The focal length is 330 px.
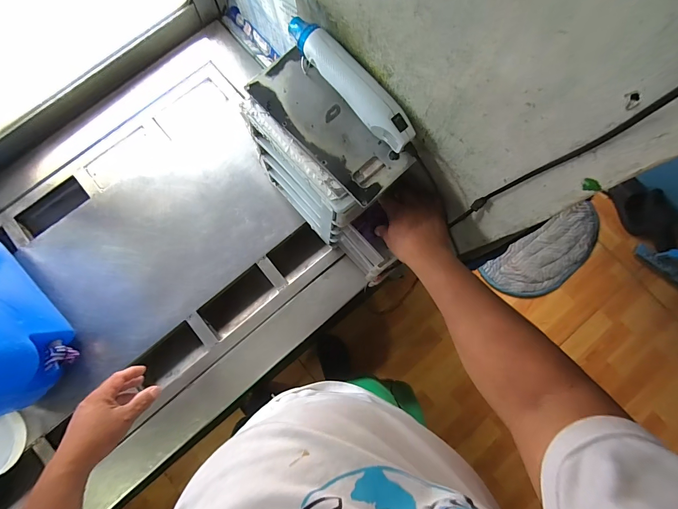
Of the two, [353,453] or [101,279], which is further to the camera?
[101,279]

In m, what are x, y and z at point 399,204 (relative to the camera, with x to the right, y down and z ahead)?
(0.088, -0.072, 0.481)

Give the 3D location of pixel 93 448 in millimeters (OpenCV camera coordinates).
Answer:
(-285, 226, 389)

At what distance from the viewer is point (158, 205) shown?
0.675m

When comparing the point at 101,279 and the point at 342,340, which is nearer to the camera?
the point at 101,279

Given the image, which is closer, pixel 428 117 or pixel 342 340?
pixel 428 117

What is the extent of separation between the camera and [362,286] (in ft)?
2.182

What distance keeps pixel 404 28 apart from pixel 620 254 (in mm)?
1285

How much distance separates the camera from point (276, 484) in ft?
0.882

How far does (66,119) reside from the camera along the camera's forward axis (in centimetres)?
68.3

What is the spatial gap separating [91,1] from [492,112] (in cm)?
117.5

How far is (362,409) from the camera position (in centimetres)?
35.7

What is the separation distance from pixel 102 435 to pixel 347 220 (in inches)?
16.12

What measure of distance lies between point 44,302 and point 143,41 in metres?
0.549

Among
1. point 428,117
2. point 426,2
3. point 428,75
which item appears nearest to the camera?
point 426,2

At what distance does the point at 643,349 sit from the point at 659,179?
59.3cm

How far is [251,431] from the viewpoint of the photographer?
1.097 feet

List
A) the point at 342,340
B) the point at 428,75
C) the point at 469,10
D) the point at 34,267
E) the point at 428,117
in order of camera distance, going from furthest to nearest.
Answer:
the point at 342,340 → the point at 34,267 → the point at 428,117 → the point at 428,75 → the point at 469,10

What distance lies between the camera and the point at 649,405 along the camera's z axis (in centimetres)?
113.1

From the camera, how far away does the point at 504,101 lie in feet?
0.996

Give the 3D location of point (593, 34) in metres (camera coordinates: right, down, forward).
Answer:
(0.164, -0.141, 0.213)

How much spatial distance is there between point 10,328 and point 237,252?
348 mm

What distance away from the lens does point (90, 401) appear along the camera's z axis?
425 millimetres
